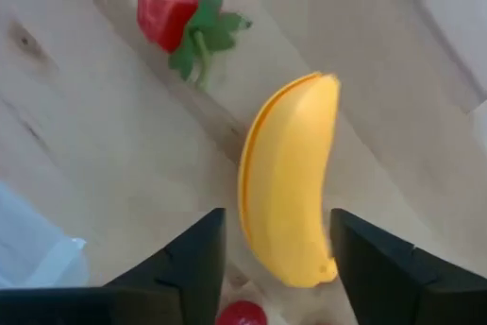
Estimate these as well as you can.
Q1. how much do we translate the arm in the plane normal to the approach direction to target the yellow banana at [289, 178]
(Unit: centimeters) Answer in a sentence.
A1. Jog 0.2 cm right and 0.9 cm up.

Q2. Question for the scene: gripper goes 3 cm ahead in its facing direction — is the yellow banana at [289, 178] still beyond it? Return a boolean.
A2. false

